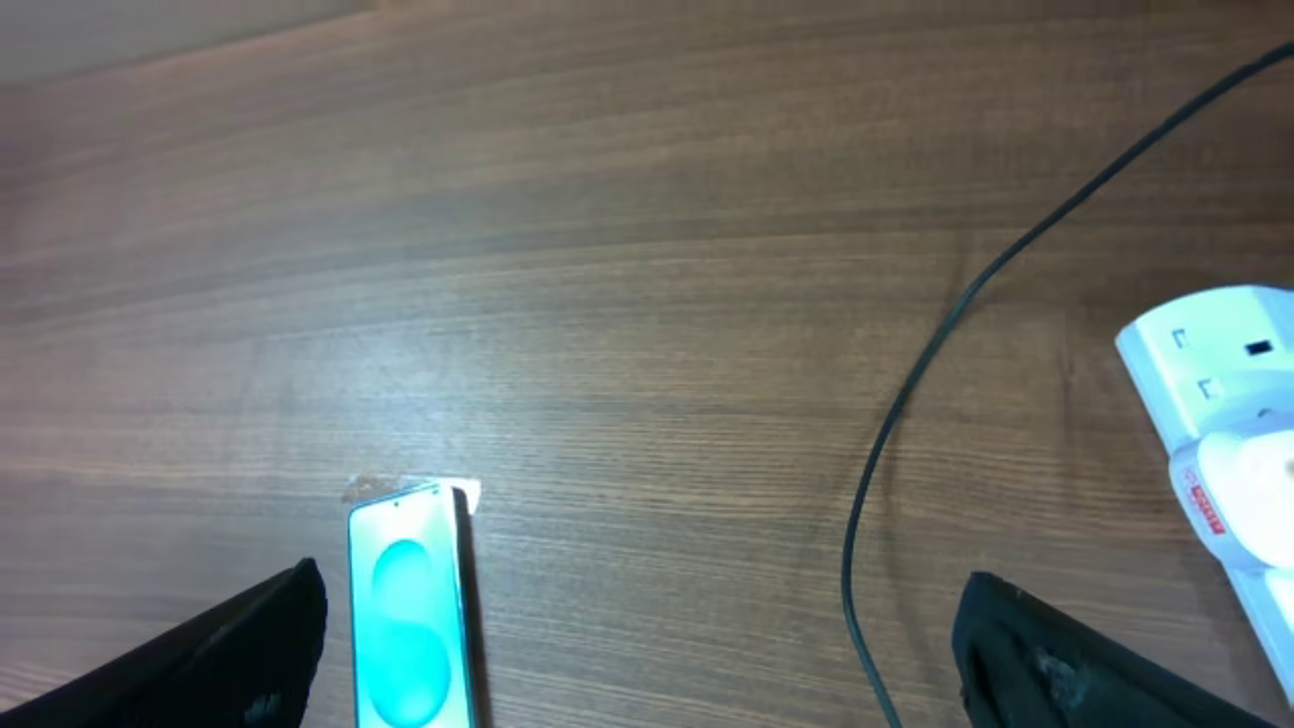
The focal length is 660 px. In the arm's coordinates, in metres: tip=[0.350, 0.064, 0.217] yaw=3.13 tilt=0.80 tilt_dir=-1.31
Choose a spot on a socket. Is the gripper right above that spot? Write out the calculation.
Socket: pixel (1224, 395)
Going straight down, the gripper lands at: (772, 594)
Offset right in the picture ≈ 0.180 m
Offset up in the picture ≈ 0.074 m
Picture right, in the arm's axes = (cos(yaw), sin(yaw)) = (cos(3.13), sin(3.13)) = (-1.000, 0.012)
Picture up, in the arm's axes = (-sin(yaw), cos(yaw)) = (-0.012, -1.000)
Move = offset right × picture right + offset up × picture up = 0.180 × (-1.000, 0.012) + 0.074 × (-0.012, -1.000) = (-0.181, -0.072) m
New position = tip + move = (0.350, 0.064) + (-0.181, -0.072) = (0.169, -0.008) m
Length of the move = √((-0.181)² + (-0.072)²) = 0.195 m
Lined up (within 0.02 m)? 0.195 ≥ 0.02, so no
